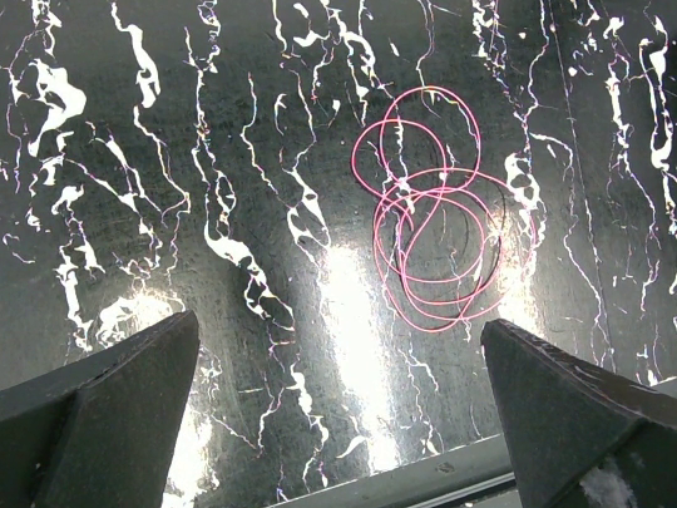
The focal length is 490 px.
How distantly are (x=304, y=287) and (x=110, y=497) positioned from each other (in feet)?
0.791

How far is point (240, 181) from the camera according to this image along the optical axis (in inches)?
12.78

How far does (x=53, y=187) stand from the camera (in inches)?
11.95

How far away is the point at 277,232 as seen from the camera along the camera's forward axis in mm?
329

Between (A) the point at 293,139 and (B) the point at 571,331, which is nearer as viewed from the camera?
(A) the point at 293,139

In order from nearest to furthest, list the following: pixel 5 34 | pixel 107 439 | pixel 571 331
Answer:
pixel 107 439, pixel 5 34, pixel 571 331

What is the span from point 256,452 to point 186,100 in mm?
235

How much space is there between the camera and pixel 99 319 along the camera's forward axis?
0.307 metres

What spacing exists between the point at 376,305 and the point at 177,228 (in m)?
0.142

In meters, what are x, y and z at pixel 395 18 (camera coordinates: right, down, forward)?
(0.040, -0.167, 0.347)

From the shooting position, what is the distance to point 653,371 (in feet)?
1.254

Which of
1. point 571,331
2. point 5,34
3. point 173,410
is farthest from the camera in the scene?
point 571,331

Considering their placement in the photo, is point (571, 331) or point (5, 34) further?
point (571, 331)

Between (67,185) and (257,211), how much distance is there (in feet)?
0.385

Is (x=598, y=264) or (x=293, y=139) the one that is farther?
(x=598, y=264)

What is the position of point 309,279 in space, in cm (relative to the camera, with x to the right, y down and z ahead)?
(-2.0, 1.7, 33.2)

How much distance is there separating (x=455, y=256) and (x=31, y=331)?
11.06 inches

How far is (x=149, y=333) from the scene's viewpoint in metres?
0.121

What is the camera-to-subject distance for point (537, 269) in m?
0.364

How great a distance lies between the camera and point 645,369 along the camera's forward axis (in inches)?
14.99

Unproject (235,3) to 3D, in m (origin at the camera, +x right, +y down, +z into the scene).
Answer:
(-0.068, -0.166, 0.326)

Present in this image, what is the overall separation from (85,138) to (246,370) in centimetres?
17.8

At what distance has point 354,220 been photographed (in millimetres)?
338
